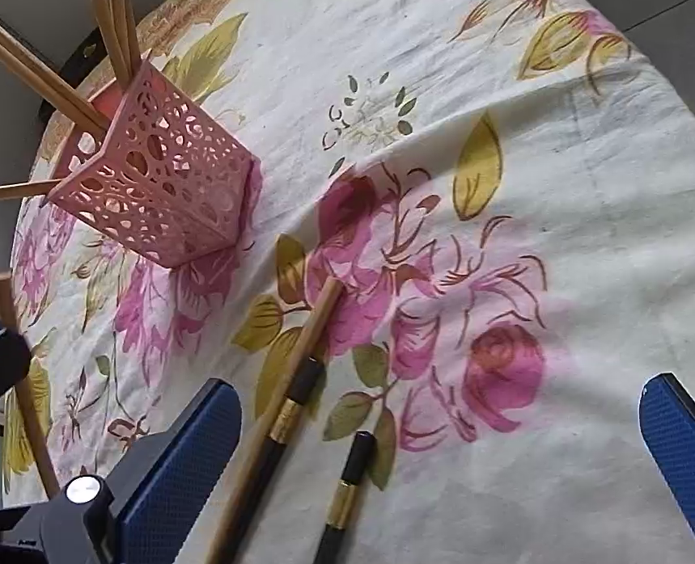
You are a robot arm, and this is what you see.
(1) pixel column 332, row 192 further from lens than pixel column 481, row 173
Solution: Yep.
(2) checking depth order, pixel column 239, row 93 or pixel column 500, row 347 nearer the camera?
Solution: pixel column 500, row 347
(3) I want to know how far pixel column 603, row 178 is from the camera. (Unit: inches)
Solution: 6.9
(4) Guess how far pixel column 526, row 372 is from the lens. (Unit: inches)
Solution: 6.6
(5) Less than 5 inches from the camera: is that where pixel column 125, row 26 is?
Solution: Nope.
